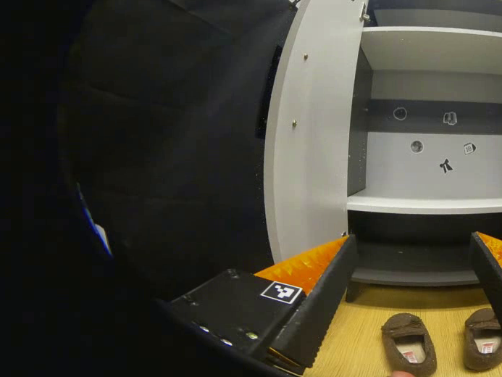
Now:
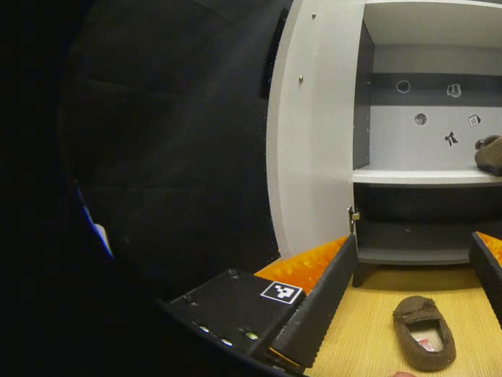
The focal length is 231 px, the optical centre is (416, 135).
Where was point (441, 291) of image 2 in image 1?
[427, 310]
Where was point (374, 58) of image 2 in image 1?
[372, 84]
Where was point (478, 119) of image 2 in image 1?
[473, 146]
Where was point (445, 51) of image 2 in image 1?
[442, 77]
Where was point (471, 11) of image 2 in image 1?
[468, 39]
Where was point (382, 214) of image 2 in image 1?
[376, 237]
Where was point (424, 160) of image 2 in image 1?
[418, 185]
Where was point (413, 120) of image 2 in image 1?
[409, 147]
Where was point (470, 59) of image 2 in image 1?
[467, 86]
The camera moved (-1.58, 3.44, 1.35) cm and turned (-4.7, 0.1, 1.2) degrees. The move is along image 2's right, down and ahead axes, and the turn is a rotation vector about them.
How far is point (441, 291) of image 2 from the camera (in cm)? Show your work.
Match in image 1: (427, 310)
Lens distortion: too large to triangulate
Depth ≈ 40.1 cm
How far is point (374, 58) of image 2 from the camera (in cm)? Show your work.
Match in image 1: (372, 84)
Lens distortion: too large to triangulate
Depth ≈ 74.1 cm
